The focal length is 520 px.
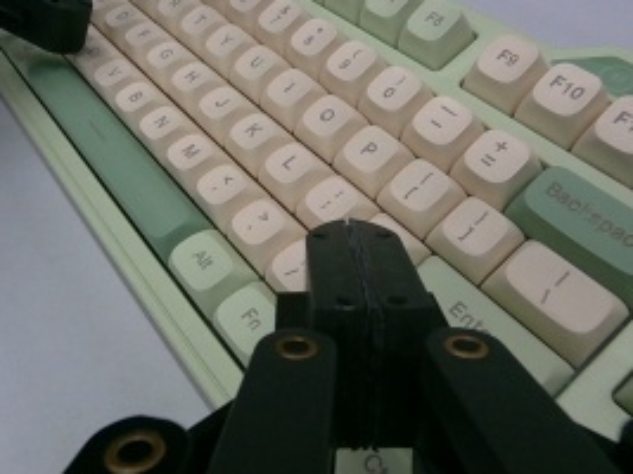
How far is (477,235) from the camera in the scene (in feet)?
0.419

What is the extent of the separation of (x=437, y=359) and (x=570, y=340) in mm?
63

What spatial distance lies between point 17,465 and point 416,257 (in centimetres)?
13.0

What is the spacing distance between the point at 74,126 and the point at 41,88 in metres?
0.033

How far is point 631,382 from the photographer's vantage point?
0.109 metres

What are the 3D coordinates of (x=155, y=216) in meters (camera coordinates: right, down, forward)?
(-0.048, -0.006, 0.152)

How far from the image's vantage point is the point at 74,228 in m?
0.191

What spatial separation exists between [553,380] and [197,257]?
0.092m

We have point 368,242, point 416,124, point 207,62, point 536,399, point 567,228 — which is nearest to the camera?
point 536,399

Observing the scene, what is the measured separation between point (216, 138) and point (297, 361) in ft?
0.381

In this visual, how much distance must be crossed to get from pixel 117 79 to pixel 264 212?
8.8 cm

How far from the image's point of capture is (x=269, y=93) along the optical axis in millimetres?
167

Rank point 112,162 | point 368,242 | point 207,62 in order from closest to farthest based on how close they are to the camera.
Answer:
1. point 368,242
2. point 112,162
3. point 207,62

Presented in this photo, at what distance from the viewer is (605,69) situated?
5.83 inches

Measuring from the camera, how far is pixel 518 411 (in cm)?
5.7

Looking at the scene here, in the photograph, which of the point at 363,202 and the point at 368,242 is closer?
the point at 368,242

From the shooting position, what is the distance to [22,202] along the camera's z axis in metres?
0.203

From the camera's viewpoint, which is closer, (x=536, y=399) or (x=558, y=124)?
(x=536, y=399)

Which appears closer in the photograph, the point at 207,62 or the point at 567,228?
the point at 567,228

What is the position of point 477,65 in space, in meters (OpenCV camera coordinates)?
(0.047, -0.050, 0.149)

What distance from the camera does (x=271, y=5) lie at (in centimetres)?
18.4

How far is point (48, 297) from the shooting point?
0.178 meters

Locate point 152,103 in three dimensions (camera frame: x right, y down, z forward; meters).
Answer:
(-0.057, -0.047, 0.177)
